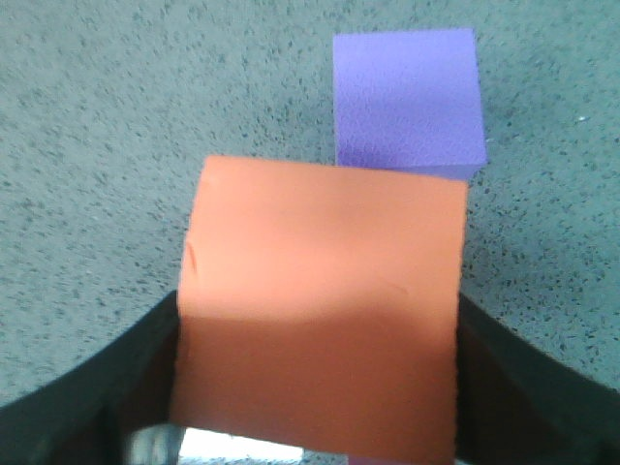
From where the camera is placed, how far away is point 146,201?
0.850ft

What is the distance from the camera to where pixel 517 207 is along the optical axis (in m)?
0.25

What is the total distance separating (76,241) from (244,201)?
0.19m

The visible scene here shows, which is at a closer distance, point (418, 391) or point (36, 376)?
point (418, 391)

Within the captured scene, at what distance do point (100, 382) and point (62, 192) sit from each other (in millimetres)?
218

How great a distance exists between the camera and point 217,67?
27.1 cm

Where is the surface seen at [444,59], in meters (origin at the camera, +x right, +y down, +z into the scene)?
(0.056, -0.064, 0.202)

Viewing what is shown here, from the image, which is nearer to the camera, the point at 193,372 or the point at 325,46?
the point at 193,372

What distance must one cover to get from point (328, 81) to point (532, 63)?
111mm

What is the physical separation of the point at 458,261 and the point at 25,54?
0.28m

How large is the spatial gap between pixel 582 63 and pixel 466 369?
0.23 m

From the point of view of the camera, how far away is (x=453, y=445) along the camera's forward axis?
92 mm

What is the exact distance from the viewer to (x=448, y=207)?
104 millimetres

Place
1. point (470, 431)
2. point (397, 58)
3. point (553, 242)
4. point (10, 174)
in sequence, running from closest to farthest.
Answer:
point (470, 431) → point (397, 58) → point (553, 242) → point (10, 174)

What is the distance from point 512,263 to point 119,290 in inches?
8.03

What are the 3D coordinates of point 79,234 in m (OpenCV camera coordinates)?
(-0.124, 0.013, 0.258)

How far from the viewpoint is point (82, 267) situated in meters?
0.25

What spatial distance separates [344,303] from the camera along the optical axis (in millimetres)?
98

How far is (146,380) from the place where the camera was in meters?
0.08

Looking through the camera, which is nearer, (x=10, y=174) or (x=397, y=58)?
(x=397, y=58)

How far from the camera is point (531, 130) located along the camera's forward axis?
254 millimetres

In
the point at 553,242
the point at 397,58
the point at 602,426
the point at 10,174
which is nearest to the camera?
the point at 602,426

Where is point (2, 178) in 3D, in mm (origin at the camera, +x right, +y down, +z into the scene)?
(-171, -18, 266)
